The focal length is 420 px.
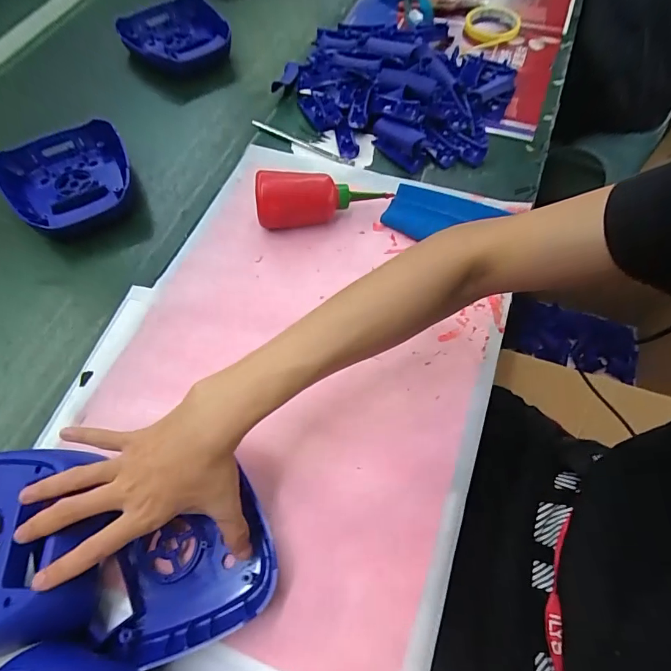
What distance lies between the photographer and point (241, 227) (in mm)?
548

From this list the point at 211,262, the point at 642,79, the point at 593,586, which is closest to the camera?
the point at 593,586

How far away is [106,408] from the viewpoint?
0.42m

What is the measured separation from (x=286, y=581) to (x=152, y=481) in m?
0.15

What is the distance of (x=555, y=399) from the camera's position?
2.947 feet

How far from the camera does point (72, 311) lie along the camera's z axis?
1.602 ft

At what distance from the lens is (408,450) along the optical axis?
0.40 m

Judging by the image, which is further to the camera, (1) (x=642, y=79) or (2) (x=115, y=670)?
(1) (x=642, y=79)

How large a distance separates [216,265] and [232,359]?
12.7 cm

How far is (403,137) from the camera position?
0.62 m

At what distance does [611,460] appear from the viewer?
413mm

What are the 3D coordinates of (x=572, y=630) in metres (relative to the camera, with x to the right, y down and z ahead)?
(0.212, 0.266, 0.356)

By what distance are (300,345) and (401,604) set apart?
0.773ft

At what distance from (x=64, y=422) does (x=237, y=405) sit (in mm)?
249

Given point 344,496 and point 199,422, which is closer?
point 199,422

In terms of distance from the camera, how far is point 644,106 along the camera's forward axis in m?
1.18

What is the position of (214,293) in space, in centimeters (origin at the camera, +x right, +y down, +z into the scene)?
(-14.6, -4.8, 49.9)

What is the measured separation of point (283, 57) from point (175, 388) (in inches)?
30.19

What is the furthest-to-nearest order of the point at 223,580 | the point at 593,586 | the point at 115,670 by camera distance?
the point at 593,586 > the point at 223,580 > the point at 115,670

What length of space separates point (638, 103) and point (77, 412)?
1464 millimetres

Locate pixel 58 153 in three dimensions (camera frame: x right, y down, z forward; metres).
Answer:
(-0.405, -0.260, 0.619)

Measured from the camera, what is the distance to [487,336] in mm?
466

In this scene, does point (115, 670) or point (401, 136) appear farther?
point (401, 136)
